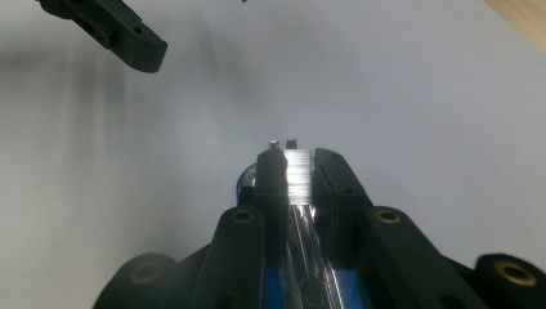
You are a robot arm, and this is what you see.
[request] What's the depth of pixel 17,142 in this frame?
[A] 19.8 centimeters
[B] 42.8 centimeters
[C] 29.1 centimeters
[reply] A
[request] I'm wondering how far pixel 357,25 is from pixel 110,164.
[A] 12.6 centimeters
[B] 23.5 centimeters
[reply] B
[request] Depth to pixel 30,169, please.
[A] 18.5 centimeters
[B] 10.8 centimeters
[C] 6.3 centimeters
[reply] A
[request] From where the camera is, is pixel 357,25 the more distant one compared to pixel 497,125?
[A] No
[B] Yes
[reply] B
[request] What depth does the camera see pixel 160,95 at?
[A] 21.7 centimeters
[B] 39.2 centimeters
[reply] A
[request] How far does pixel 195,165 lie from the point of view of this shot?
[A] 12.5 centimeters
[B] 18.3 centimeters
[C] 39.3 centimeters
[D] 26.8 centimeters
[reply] B
